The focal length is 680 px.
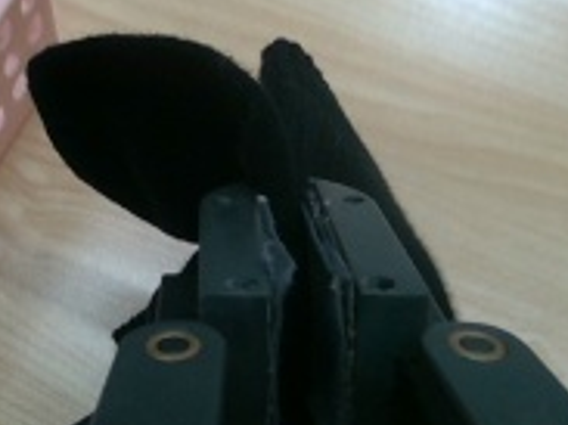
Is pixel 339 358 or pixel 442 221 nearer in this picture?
pixel 339 358

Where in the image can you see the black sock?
(156, 138)

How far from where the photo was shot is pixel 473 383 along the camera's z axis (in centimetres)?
6.7

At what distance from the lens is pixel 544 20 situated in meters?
0.298

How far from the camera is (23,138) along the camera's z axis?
9.60 inches

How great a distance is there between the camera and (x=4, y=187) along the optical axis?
0.775ft

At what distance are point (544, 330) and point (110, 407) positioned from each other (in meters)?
0.215

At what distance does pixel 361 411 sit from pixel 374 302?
1.3cm

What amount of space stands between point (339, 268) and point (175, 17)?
0.216 metres

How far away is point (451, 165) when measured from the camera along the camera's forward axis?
266 mm

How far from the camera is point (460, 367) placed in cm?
6.9

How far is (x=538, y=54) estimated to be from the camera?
291 millimetres

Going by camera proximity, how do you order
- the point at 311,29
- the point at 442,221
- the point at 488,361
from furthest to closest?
the point at 311,29 → the point at 442,221 → the point at 488,361

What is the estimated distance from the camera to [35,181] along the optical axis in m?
0.239

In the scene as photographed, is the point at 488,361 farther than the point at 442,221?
No

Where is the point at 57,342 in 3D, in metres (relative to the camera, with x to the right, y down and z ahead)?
(-0.075, 0.043, 0.219)

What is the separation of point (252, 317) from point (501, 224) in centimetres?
20.1

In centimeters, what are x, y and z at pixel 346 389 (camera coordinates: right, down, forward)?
(0.7, 2.0, 8.0)
